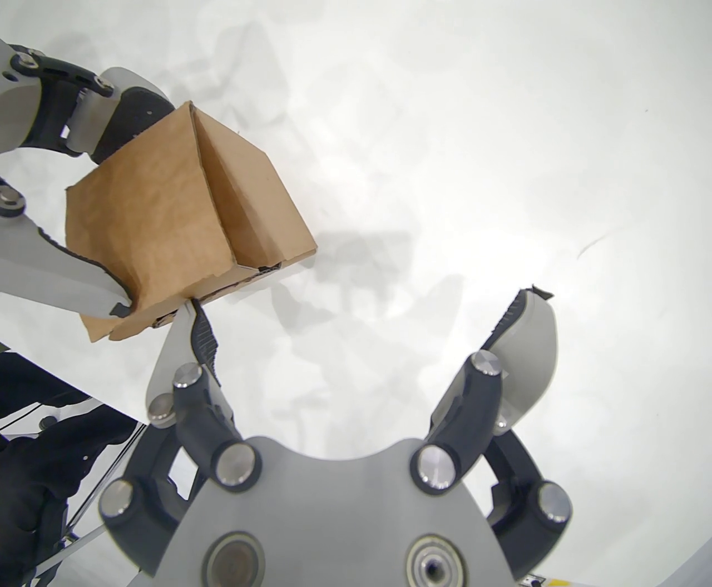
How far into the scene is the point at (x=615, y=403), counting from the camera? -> 19.7 cm.
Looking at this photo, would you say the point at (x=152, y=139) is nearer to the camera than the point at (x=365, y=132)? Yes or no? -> Yes.
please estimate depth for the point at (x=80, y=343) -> 24.6 cm.
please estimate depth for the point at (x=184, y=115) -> 10.8 cm.
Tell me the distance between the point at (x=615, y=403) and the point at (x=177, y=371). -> 31.1 cm.
